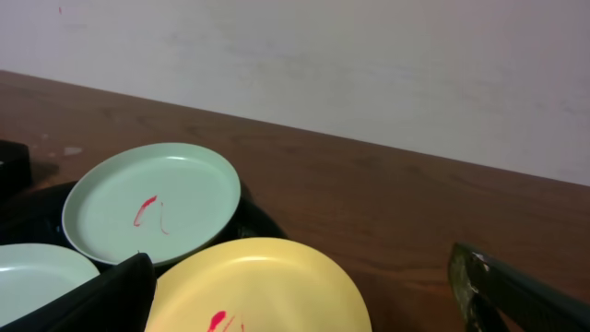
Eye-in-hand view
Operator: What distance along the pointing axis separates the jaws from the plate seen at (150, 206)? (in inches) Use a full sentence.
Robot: The along-axis distance from the fingertips to the plate seen at (150, 206) works out to 8.6 inches.
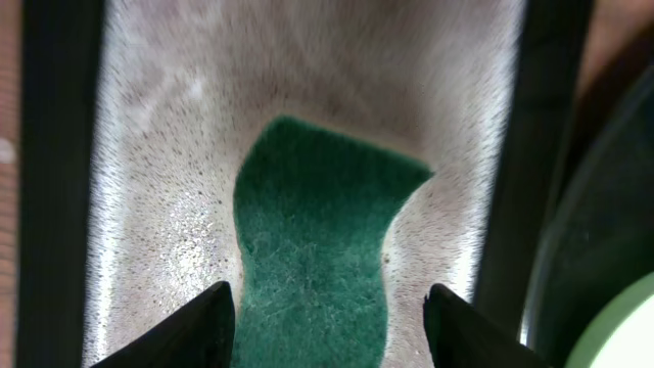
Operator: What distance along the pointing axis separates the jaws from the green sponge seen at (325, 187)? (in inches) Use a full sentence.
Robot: The along-axis distance from the fingertips to the green sponge seen at (325, 187) works out to 1.8 inches.
